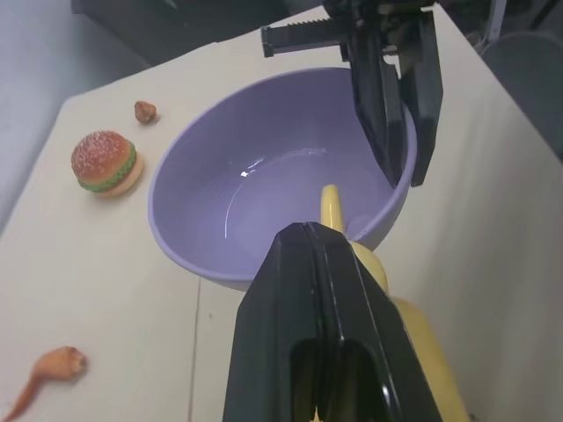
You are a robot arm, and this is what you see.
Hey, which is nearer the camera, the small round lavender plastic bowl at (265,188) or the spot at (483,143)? The small round lavender plastic bowl at (265,188) is the nearer one.
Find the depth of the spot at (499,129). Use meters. 0.336 meters.
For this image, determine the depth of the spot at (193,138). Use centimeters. Depth: 20.3 centimeters.
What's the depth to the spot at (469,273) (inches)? I'd estimate 10.6 inches.
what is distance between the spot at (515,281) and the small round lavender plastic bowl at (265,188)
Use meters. Just about 0.202 meters.
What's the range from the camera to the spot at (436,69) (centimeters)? Looks like 14.0 centimeters.
